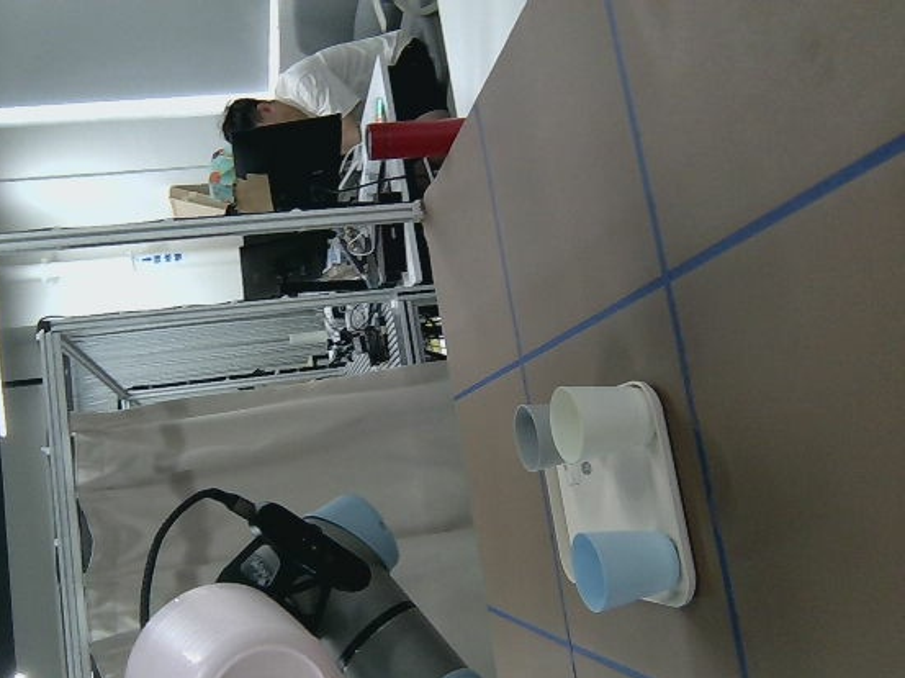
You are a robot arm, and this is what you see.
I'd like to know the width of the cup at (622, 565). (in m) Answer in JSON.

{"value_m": 0.065}

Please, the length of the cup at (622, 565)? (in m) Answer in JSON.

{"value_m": 0.101}

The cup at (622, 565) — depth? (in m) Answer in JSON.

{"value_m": 0.709}

